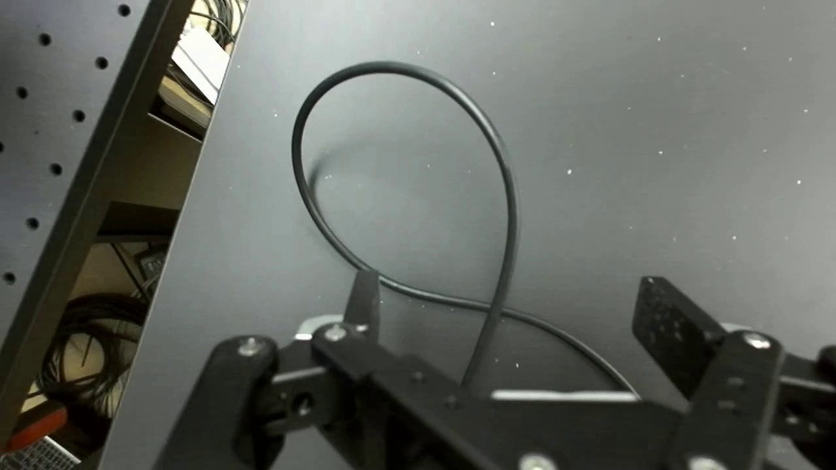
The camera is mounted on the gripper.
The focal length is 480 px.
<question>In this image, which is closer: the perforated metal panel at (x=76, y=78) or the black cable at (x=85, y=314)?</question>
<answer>The closer one is the perforated metal panel.</answer>
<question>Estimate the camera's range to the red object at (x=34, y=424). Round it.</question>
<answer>It's 16 in away.</answer>
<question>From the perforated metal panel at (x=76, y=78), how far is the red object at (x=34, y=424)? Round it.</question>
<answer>Around 12 in, point to point.</answer>
